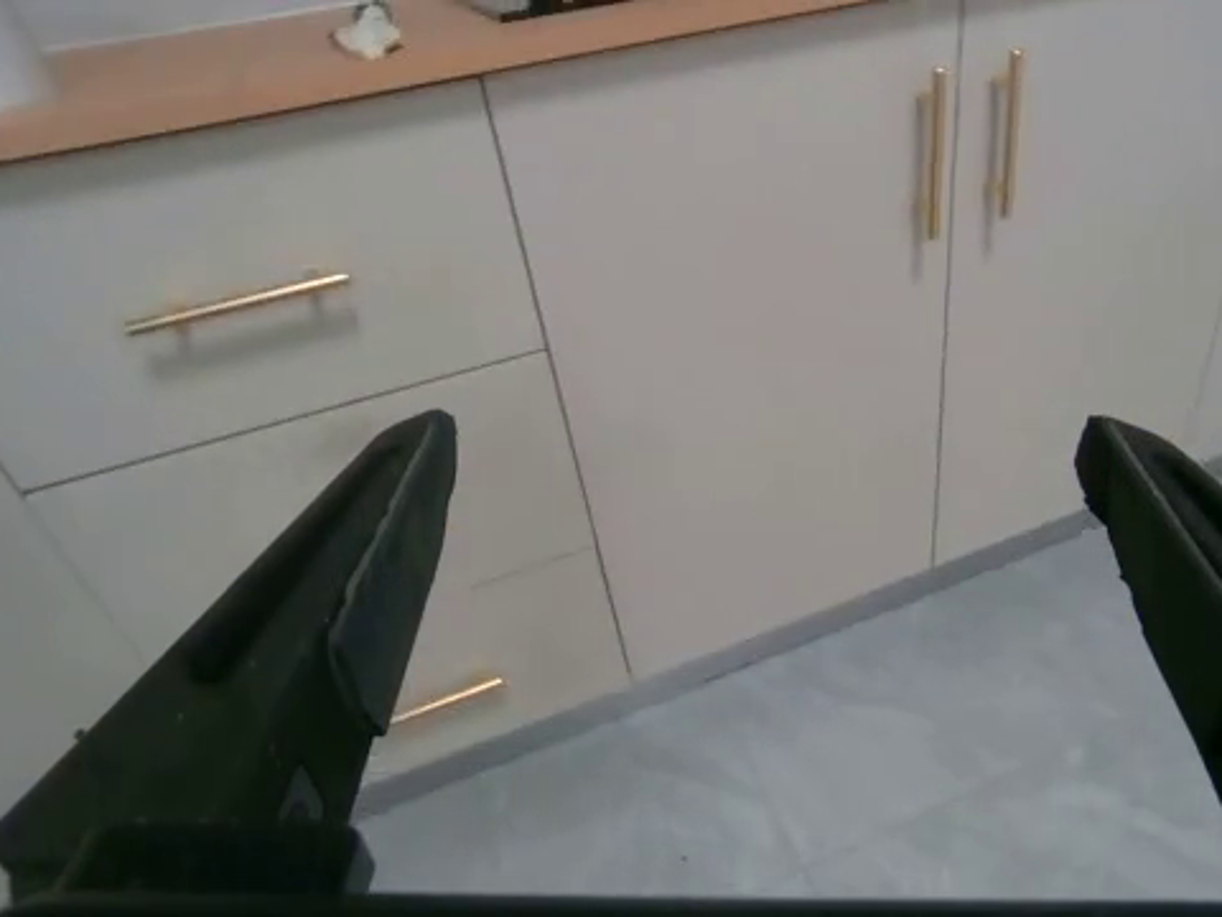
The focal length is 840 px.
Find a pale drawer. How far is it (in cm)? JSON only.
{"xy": [62, 245], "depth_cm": 54.3}
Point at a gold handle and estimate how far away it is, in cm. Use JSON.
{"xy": [316, 284], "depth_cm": 61.0}
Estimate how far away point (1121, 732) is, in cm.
96.7
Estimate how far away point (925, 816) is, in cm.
92.0
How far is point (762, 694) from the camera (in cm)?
106.0
